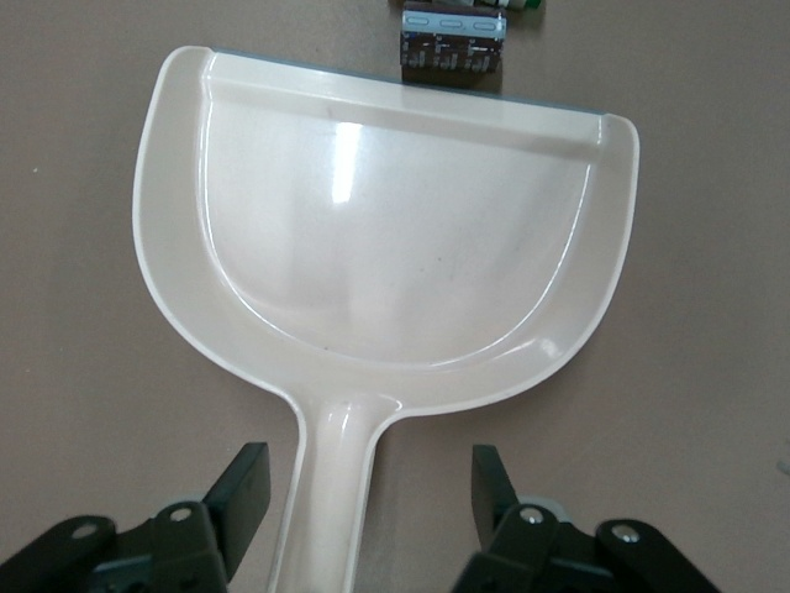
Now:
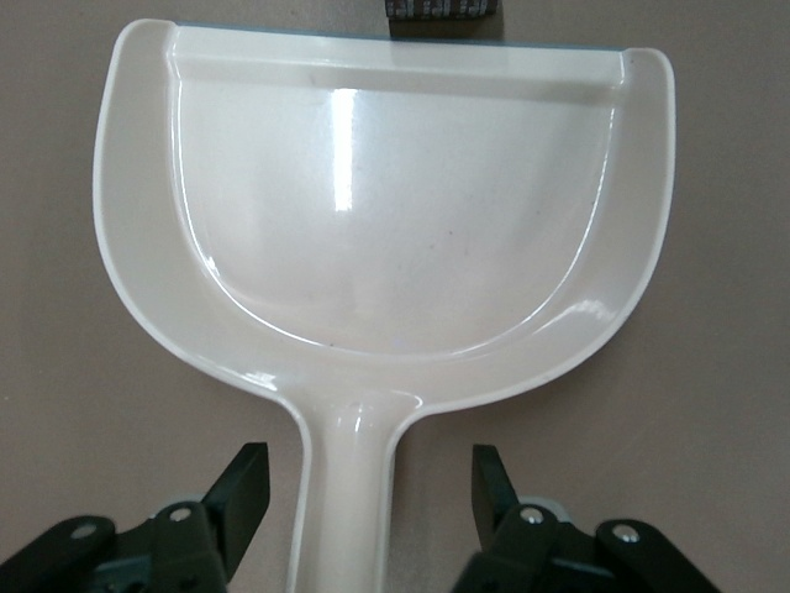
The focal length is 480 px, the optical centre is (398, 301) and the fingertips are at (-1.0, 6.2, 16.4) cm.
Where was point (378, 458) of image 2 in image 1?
[361, 452]
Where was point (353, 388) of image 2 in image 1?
[344, 388]
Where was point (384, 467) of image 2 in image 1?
[365, 460]
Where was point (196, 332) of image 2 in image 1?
[211, 328]
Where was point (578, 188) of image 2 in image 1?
[553, 231]
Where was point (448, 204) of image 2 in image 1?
[439, 234]
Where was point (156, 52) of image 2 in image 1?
[193, 75]
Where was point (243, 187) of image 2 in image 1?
[260, 202]
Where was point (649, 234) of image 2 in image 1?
[605, 280]
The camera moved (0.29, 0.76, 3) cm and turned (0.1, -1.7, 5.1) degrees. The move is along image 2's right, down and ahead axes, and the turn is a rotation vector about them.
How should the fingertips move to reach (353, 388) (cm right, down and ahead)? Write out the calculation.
In image 1: (344, 388)
Lens distortion: small
Without the rotation = (344, 388) rotated by (-0.1, 1.7, -5.1) degrees = (366, 392)
Disparity in x = 366 - 353 = 13 px
Pixels from centre = 366 - 398 = -32 px
Depth = (focal length * move right - pixels from centre * move ahead) / disparity = (480 * 0.29 - (-32) * 3) / 13 = (139.2 - (-96)) / 13 = 235.2 / 13 = 18.1 cm
Right of the camera = (x - centre x) * depth / focal length = (353 - 398) * 18.1 / 480 = -1.7 cm
Down from the camera = (y - centre y) * depth / focal length = (388 - 301) * 18.1 / 480 = 3.3 cm
Offset = (right, down, depth) - fingertips = (-1.7, 3.3, 18.1) - (-1.0, 6.2, 16.4) = (-0.7, -2.9, 1.7) cm
Is that point where the fingertips would close? no
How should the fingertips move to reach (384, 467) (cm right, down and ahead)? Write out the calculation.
In image 1: (365, 460)
Lens distortion: small
Without the rotation = (365, 460) rotated by (-0.1, 1.7, -5.1) degrees = (394, 462)
Disparity in x = 394 - 384 = 10 px
Pixels from centre = 394 - 398 = -4 px
Depth = (focal length * move right - pixels from centre * move ahead) / disparity = (480 * 0.29 - (-4) * 3) / 10 = (139.2 - (-12)) / 10 = 151.2 / 10 = 15.1 cm
Right of the camera = (x - centre x) * depth / focal length = (384 - 398) * 15.1 / 480 = -0.4 cm
Down from the camera = (y - centre y) * depth / focal length = (467 - 301) * 15.1 / 480 = 5.2 cm
Offset = (right, down, depth) - fingertips = (-0.4, 5.2, 15.1) - (-1.0, 6.2, 16.4) = (0.6, -1.0, -1.3) cm
Is that point where the fingertips would close? maybe
